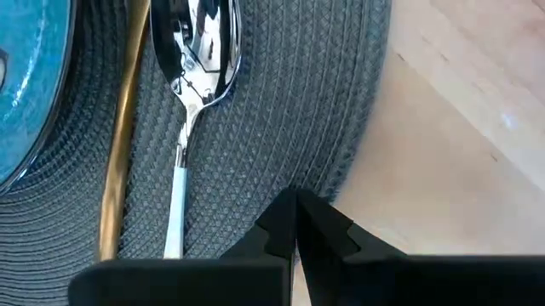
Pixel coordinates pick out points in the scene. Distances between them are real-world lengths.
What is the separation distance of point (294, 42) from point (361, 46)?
0.023m

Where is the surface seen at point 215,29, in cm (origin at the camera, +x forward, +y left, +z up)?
(9.8, 1.9, 4.4)

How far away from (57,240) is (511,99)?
195 mm

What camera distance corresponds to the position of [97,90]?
115mm

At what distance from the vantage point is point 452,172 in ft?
0.315

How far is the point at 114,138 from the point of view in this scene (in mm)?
114

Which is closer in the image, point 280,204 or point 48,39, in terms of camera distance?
point 280,204

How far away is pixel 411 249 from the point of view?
10.3cm

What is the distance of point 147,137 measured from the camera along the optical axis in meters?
0.115

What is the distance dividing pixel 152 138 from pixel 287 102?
58 millimetres

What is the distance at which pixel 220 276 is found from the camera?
3.5cm

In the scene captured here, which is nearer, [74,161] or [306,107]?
[306,107]

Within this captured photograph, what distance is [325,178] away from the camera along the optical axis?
0.339 ft

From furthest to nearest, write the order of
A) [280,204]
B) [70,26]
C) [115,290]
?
[70,26] > [280,204] > [115,290]

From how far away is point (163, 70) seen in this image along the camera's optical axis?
0.343ft

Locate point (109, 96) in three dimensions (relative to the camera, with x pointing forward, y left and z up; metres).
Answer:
(0.115, 0.067, 0.024)

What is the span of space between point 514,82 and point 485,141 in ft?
0.066

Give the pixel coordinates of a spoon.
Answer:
(195,51)
